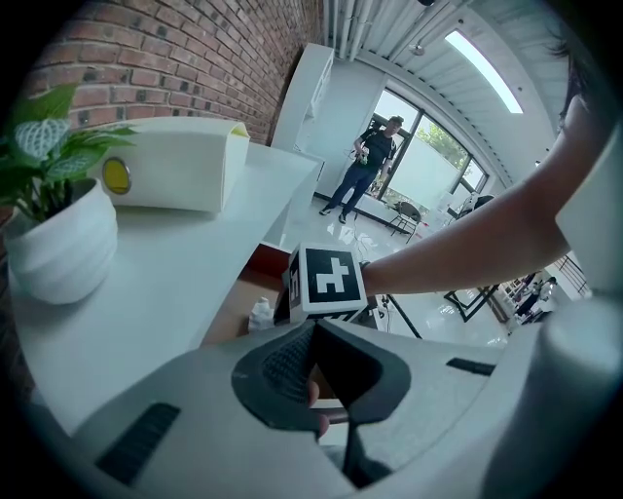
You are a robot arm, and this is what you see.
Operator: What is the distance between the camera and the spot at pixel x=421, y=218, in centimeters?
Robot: about 285.5 cm
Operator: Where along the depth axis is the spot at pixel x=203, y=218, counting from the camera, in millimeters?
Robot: about 97 mm
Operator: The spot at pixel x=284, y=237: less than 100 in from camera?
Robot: yep
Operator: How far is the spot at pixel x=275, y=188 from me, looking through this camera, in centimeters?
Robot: about 21.2 cm
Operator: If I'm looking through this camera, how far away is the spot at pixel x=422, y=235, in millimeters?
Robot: about 2927 mm
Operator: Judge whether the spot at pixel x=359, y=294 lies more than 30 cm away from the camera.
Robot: nope
